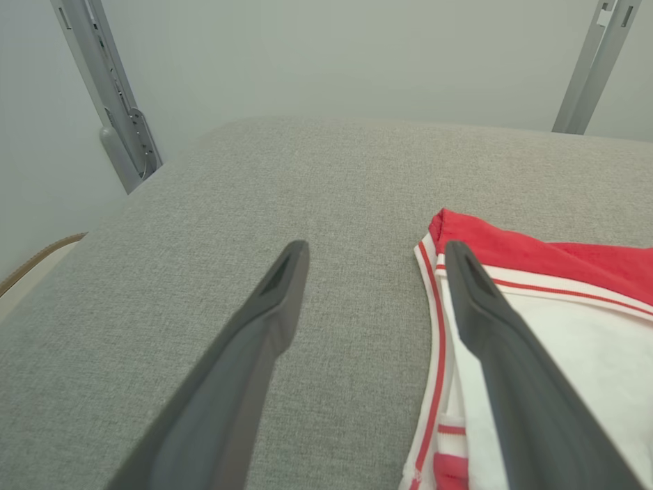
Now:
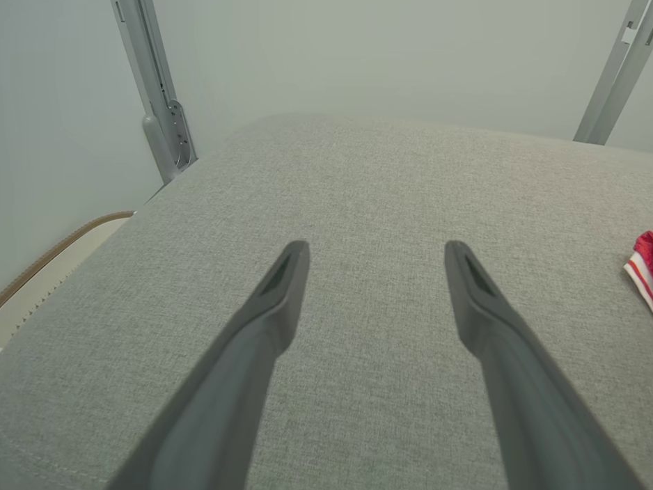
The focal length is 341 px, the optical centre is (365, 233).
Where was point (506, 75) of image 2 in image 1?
[480, 65]
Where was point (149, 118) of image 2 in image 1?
[106, 130]
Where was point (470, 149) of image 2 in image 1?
[444, 148]
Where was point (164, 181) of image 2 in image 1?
[127, 194]
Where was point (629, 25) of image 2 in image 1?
[604, 7]
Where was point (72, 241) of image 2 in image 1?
[28, 269]
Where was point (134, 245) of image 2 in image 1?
[66, 285]
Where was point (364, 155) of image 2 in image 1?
[328, 163]
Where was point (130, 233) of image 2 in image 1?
[64, 270]
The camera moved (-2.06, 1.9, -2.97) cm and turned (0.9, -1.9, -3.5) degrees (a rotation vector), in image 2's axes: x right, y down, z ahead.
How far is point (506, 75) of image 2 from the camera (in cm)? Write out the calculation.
Match in image 1: (480, 65)
Lens distortion: small
Without the rotation = (480, 65) rotated by (-0.9, 1.9, 3.5) degrees = (502, 77)
Shift in x = 502 - 506 = -4 px, too small to triangulate
Estimated depth ≈ 71.1 cm
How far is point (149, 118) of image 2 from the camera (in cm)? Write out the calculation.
Match in image 1: (106, 130)
Lens distortion: too large to triangulate
Estimated depth ≈ 74.6 cm
